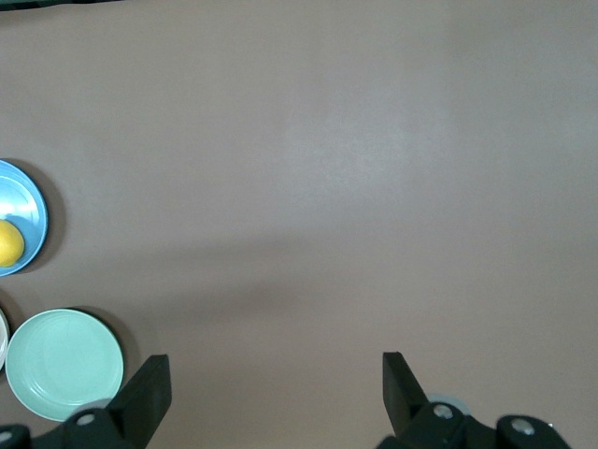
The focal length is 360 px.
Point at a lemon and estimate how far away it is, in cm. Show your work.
Location: (7, 243)
Edges: (12, 224), (12, 265)
Size in the image = 265 − 224 = 41 px
True size ≈ 6.6 cm
Depth = focal length × true size ÷ size in the image = 360 × 6.6 ÷ 41 = 58.0 cm
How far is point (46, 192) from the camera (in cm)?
61.2
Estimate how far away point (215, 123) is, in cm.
59.8
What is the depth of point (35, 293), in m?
0.63
